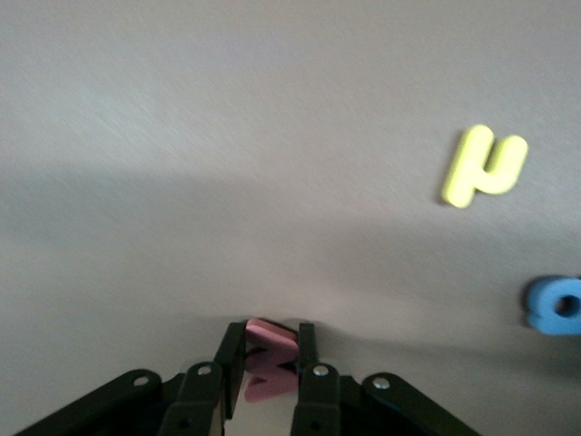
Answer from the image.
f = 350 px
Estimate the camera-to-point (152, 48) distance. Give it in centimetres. 15.4 cm
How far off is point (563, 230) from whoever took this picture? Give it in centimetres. 14.9 cm
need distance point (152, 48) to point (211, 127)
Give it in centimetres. 4.4 cm
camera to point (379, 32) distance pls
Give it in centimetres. 14.7 cm
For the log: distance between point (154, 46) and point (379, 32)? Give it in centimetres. 9.8 cm
